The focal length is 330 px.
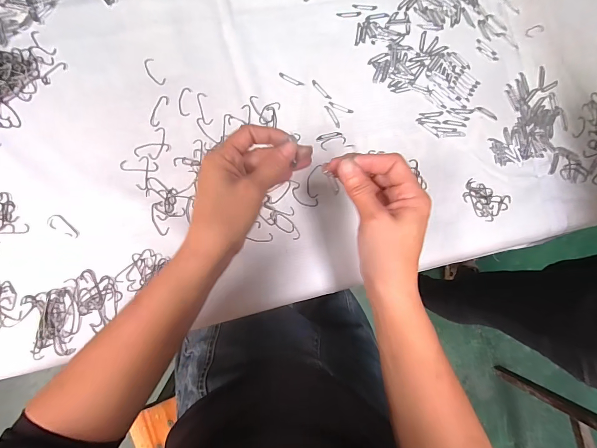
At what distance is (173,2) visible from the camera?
418mm

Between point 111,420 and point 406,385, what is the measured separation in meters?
0.23

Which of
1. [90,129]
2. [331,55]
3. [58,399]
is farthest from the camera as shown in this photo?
[331,55]

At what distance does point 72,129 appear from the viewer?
39.3 cm

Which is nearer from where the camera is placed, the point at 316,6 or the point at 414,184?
the point at 414,184

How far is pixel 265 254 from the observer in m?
0.40

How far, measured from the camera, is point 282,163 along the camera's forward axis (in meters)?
0.27

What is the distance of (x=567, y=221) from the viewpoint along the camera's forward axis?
1.469 feet

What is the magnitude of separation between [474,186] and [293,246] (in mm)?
256

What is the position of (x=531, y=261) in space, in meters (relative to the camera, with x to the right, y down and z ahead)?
(0.944, 0.154, 1.330)

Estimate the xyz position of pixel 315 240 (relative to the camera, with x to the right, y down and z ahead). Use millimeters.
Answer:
(21, 21, 411)

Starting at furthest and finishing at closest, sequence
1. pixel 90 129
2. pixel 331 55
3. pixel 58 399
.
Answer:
pixel 331 55, pixel 90 129, pixel 58 399

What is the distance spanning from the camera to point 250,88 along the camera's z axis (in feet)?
1.38

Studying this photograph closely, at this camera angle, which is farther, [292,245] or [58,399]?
[292,245]

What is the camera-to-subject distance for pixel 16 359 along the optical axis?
0.36 metres

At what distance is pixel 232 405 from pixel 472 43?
569 mm

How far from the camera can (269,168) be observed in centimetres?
26.3

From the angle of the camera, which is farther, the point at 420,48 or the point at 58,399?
the point at 420,48

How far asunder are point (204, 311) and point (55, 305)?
0.558 ft

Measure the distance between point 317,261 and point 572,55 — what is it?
18.60 inches

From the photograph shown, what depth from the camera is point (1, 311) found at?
367 millimetres

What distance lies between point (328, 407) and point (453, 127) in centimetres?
39.4

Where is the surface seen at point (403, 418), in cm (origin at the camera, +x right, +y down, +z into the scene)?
(8.7, 16.1, 27.2)
